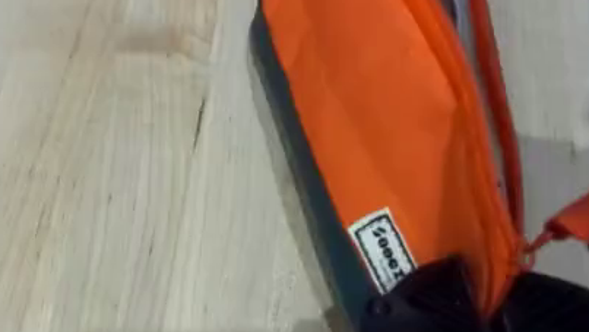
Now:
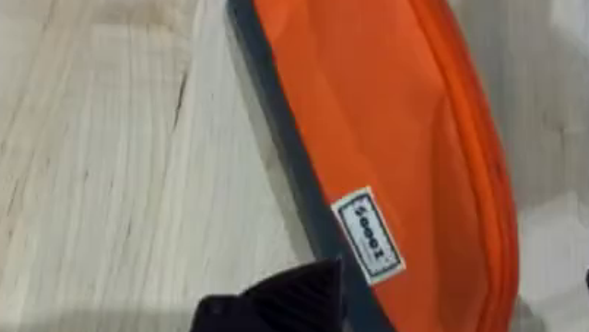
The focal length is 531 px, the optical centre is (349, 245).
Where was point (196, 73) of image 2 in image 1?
[215, 98]
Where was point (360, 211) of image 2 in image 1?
[378, 232]
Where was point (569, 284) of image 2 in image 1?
hidden
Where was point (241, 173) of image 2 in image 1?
[259, 194]
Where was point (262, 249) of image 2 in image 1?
[278, 269]
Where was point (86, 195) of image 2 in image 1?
[110, 217]
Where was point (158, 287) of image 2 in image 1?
[179, 306]
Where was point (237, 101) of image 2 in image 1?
[254, 124]
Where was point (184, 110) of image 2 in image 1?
[204, 134]
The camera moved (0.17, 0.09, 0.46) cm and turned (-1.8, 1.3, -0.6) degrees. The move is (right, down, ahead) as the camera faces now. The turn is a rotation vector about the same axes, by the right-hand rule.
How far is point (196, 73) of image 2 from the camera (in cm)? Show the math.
In image 1: (215, 98)
Lens distortion: small
Corrected for the turn = (215, 98) rotated by (1.8, -1.3, 0.6) degrees = (202, 77)
Disparity in x = 202 − 196 = 6 px, too small to triangulate
Estimated depth ≈ 26.7 cm
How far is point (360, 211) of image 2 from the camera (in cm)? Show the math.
In image 1: (378, 232)
Lens distortion: small
Corrected for the turn = (378, 232) rotated by (1.8, -1.3, 0.6) degrees = (366, 216)
Disparity in x = 366 − 360 = 6 px, too small to triangulate
Estimated depth ≈ 21.8 cm
